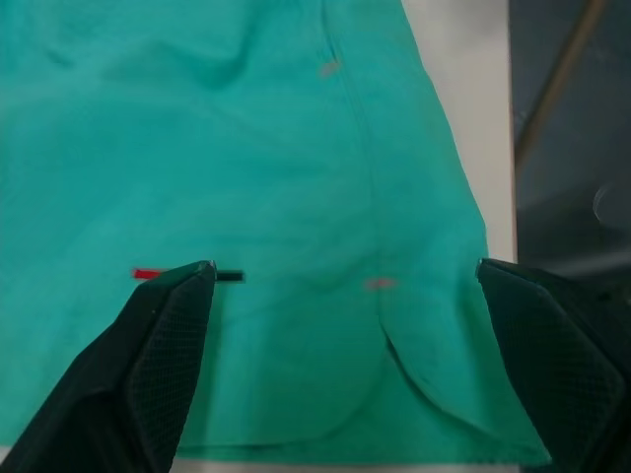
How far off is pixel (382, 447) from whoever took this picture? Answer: ~99 millimeters.
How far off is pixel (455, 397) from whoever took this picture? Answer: ~99 millimeters.
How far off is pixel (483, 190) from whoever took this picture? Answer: ~140 millimeters.
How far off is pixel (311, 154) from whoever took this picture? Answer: ~128 millimeters.
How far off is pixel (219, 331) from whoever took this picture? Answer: ~110 millimeters.
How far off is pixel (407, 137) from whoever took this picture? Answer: ~128 millimeters.
